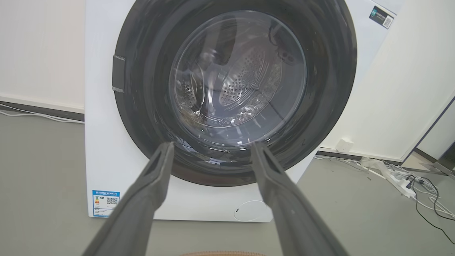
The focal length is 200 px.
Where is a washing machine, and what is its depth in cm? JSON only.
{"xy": [229, 61], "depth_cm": 41.5}
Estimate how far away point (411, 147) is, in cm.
136.5
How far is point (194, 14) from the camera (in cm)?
32.7
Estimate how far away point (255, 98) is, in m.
0.468
